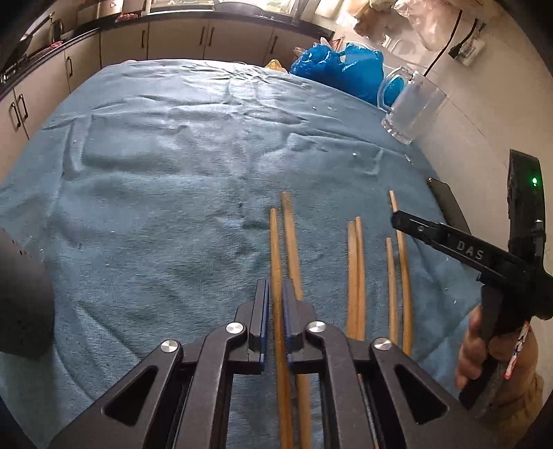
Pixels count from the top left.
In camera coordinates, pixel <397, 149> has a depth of 12 in.
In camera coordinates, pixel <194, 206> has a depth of 6 in.
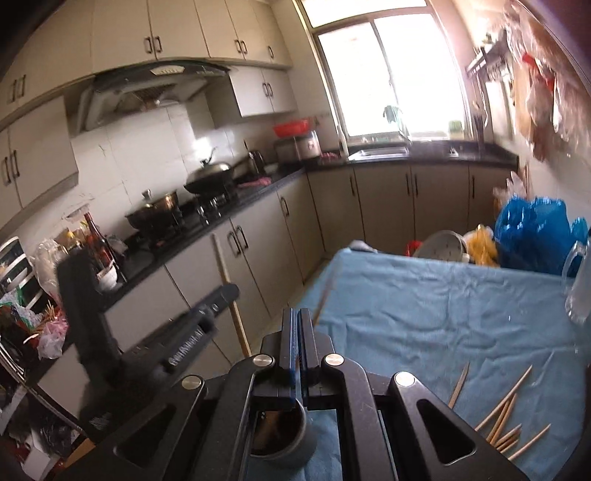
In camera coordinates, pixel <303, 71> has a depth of 60 in.
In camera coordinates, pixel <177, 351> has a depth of 4 in.
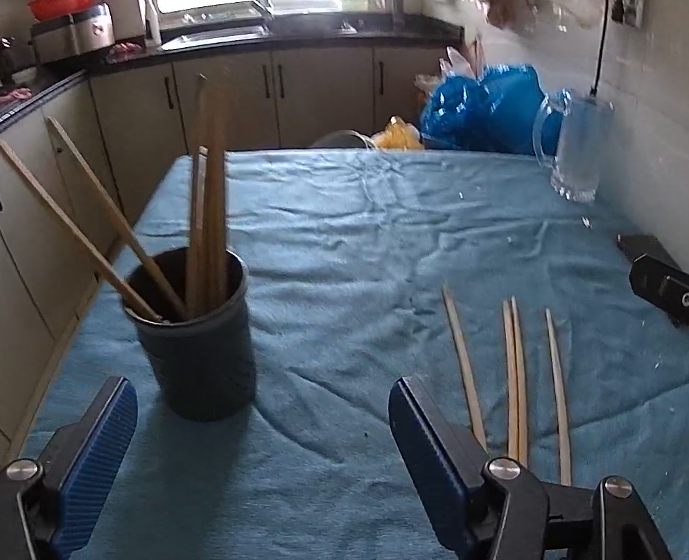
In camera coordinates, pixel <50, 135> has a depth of 42 in.
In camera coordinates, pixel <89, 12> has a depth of 45 in.
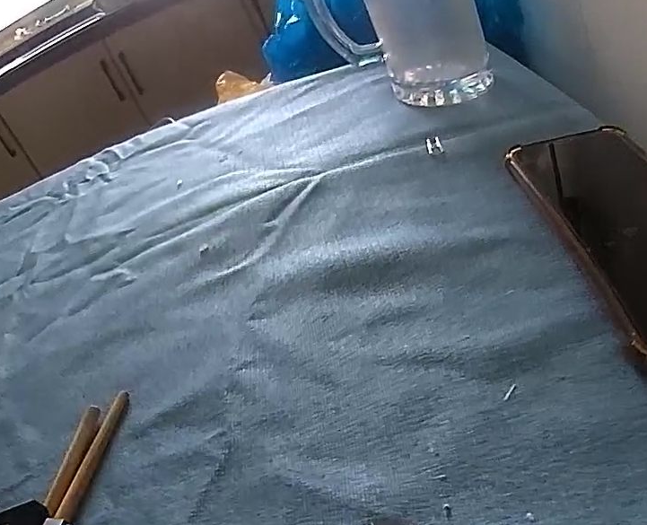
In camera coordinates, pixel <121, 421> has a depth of 9 in.
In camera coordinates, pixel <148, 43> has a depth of 51 in.
